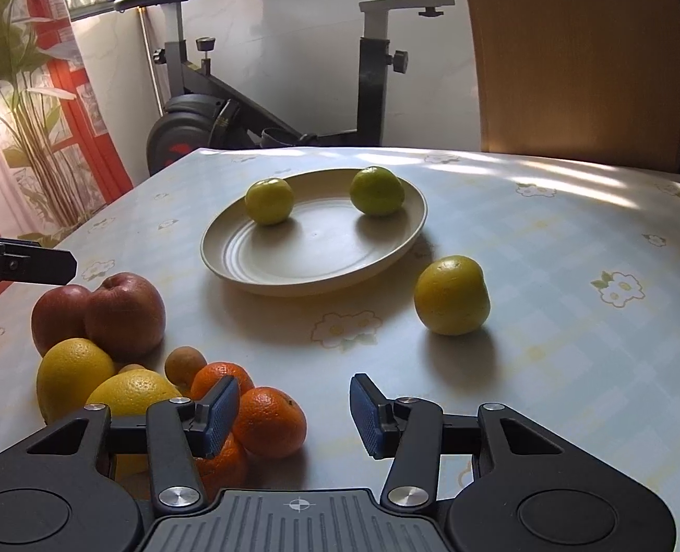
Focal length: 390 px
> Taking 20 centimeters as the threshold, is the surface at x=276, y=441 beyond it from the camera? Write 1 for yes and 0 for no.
0
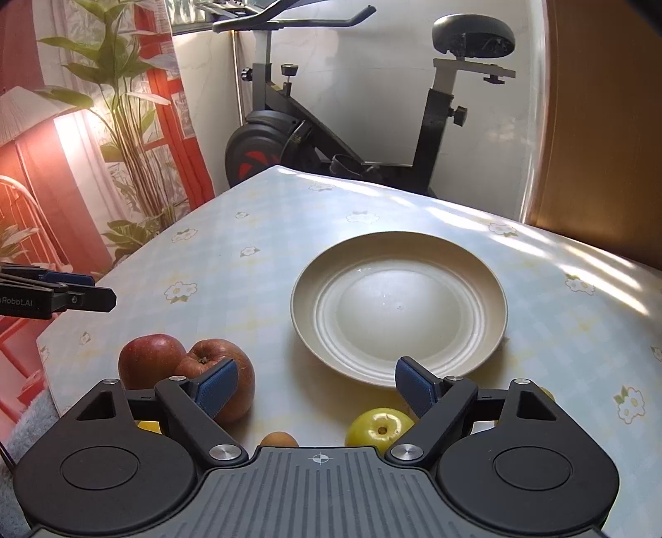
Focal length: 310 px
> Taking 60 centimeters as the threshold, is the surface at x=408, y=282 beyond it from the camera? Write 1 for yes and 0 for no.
0
